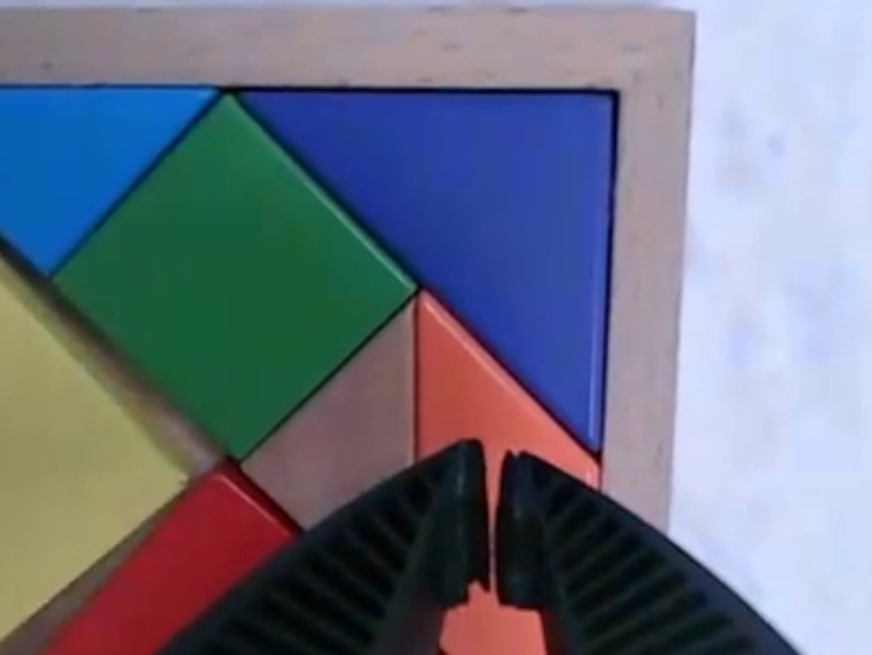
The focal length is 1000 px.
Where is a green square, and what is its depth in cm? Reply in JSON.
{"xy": [231, 280], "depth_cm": 13.2}
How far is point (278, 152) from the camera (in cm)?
12.9
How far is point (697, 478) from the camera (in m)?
0.146
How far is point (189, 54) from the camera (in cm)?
12.7
